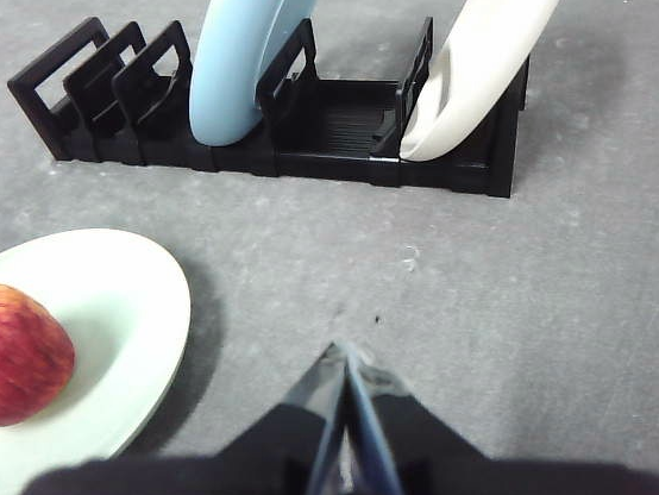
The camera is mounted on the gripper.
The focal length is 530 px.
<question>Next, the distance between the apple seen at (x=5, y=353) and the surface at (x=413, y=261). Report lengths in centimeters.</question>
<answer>23.0 cm</answer>
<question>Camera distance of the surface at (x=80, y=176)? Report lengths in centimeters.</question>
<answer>47.5 cm</answer>
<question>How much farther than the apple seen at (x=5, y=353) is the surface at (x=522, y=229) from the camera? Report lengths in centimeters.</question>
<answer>7.3 cm</answer>
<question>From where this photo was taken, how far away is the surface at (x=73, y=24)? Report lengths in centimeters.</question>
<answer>72.0 cm</answer>
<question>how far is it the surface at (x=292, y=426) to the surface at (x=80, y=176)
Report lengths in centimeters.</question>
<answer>45.0 cm</answer>
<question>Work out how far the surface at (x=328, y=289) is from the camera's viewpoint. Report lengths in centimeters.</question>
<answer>34.0 cm</answer>
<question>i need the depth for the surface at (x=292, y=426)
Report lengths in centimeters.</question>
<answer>8.8 cm</answer>
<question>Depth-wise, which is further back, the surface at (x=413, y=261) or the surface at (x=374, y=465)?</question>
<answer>The surface at (x=413, y=261)</answer>
